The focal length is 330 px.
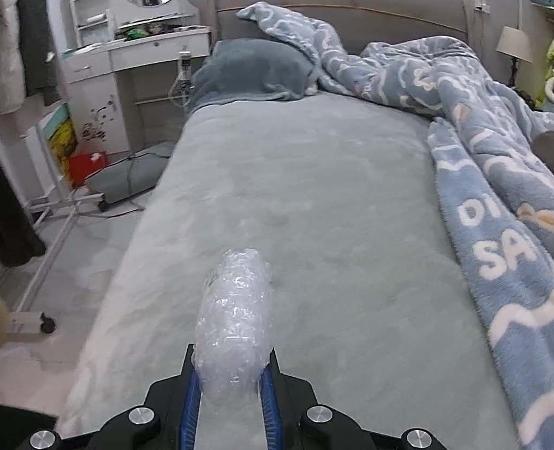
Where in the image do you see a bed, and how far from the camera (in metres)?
(312, 205), 0.420 metres

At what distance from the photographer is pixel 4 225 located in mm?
510

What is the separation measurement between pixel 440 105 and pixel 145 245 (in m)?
0.746

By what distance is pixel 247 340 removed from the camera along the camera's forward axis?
102 millimetres

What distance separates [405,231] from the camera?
1.220 feet

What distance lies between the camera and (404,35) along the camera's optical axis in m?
1.495

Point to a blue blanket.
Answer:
[542, 247]

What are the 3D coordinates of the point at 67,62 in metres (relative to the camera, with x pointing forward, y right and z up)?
(1.245, -0.978, 0.847)

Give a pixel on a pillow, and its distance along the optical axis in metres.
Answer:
[253, 71], 0.961 metres

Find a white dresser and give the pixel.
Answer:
(134, 49)

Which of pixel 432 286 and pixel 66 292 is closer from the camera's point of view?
pixel 432 286

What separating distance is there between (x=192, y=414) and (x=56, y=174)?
61.25 inches

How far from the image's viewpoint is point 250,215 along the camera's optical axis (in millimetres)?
400

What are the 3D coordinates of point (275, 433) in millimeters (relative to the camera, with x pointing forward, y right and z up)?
(71, 1, -52)

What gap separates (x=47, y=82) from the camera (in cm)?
81.5

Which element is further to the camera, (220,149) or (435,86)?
(435,86)

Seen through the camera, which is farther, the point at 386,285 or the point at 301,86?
the point at 301,86

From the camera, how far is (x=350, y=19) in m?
1.451

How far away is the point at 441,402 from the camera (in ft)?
0.648

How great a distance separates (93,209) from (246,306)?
4.510 ft

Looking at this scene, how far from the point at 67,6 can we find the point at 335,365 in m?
2.023
